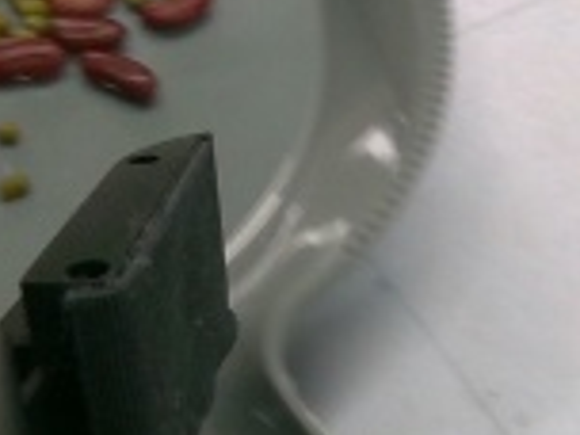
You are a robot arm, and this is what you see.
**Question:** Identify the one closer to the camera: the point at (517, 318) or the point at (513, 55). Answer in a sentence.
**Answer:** Of the two, the point at (517, 318) and the point at (513, 55), the one nearest the camera is the point at (517, 318).

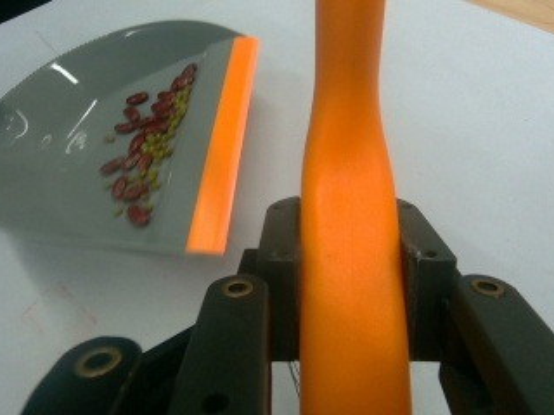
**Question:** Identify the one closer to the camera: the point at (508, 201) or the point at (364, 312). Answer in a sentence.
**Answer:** Of the two, the point at (508, 201) and the point at (364, 312), the one nearest the camera is the point at (364, 312).

